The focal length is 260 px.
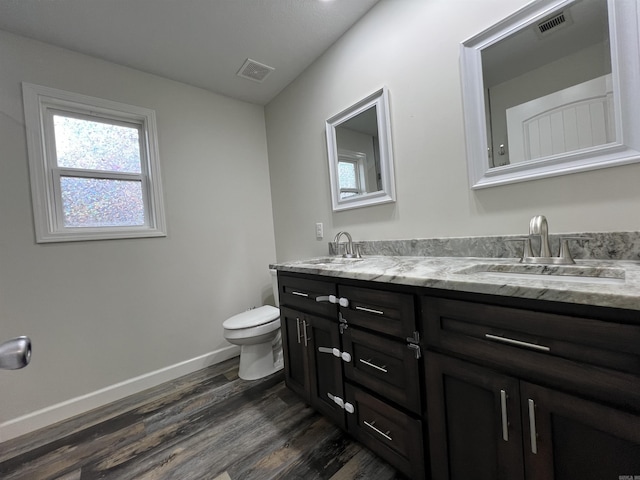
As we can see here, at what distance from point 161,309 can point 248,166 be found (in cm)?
147

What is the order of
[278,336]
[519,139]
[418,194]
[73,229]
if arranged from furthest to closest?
[278,336] > [73,229] > [418,194] > [519,139]

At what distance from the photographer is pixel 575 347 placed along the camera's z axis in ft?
2.06

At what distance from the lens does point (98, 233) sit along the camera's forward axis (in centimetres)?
183

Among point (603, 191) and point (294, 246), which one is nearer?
point (603, 191)

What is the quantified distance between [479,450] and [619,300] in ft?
1.96

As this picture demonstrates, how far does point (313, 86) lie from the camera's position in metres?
2.12

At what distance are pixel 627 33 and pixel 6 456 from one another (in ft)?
11.1

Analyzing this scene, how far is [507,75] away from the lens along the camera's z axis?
1164 mm

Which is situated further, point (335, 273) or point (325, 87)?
point (325, 87)

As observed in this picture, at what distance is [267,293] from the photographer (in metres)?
2.67

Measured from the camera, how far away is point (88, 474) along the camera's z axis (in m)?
1.26

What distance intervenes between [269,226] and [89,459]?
1.98 m

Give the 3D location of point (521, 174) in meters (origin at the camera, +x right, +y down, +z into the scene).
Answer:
(0.87, -0.28, 1.14)

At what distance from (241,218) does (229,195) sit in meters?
0.24

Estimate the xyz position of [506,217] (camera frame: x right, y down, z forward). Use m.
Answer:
(0.85, -0.10, 1.19)

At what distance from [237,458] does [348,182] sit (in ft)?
5.64

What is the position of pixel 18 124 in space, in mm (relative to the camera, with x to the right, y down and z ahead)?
(-1841, -705, 1603)

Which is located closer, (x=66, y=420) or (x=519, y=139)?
(x=519, y=139)

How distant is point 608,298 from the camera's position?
57 centimetres

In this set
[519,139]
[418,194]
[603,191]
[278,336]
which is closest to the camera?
[603,191]

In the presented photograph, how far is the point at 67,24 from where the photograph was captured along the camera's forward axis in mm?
1563

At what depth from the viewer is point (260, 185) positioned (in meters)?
2.66
